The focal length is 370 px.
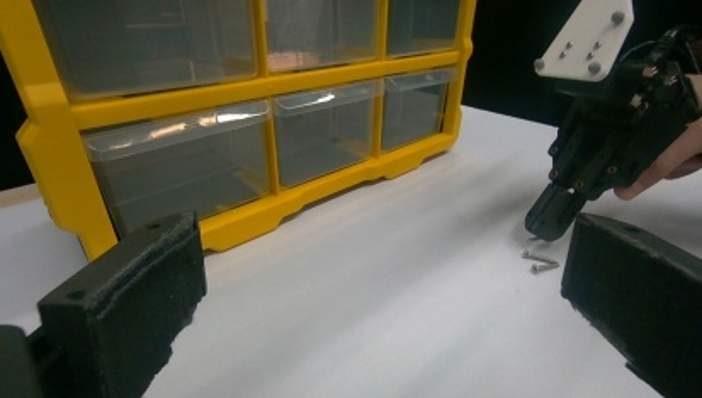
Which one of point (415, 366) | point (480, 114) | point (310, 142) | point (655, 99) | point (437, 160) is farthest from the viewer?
point (480, 114)

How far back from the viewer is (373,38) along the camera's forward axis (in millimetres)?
321

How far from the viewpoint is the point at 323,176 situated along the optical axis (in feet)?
1.142

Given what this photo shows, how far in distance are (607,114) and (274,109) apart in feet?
0.788

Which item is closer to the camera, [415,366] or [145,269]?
[145,269]

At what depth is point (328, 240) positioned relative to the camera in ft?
0.988

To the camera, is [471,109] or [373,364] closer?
[373,364]

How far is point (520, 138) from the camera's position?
51.2cm

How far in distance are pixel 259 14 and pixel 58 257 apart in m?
0.233

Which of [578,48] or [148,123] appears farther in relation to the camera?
[578,48]

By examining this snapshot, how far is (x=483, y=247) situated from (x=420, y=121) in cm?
17.7

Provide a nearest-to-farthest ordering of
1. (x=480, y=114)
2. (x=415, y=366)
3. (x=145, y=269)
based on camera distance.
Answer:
(x=145, y=269) < (x=415, y=366) < (x=480, y=114)

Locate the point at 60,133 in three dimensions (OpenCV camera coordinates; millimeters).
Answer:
(-149, -34, 188)

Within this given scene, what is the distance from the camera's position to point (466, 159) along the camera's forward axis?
44.8cm

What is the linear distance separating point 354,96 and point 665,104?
218 mm

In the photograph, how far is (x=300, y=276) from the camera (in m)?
0.263

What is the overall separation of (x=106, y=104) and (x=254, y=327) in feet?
0.501

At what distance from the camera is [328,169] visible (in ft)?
1.145

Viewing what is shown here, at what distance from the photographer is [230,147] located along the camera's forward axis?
0.270 m

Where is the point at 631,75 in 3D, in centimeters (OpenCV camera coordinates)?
(18.3, -8.0, 23.9)

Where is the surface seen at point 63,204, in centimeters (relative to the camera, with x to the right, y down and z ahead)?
(-15.7, 0.3, 20.0)

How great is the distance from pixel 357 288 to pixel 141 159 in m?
0.164

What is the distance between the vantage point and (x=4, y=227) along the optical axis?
0.307 meters
